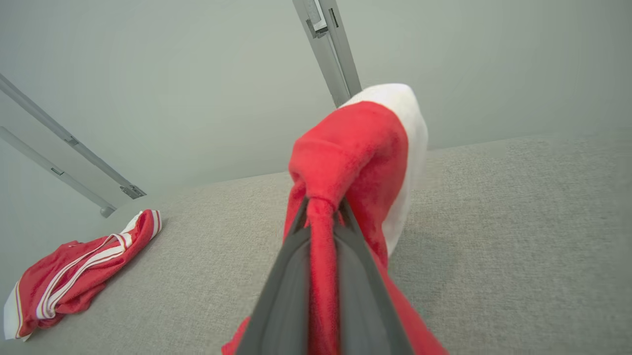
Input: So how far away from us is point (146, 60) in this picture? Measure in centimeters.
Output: Somewhere near 58 centimeters.
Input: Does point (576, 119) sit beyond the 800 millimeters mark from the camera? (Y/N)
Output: N.
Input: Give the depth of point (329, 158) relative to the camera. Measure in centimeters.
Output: 9 centimeters.
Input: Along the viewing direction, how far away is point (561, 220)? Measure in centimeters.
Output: Somewhere near 18 centimeters.
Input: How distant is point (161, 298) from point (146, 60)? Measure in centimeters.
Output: ~57 centimeters
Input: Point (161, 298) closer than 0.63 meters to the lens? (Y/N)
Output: Y.
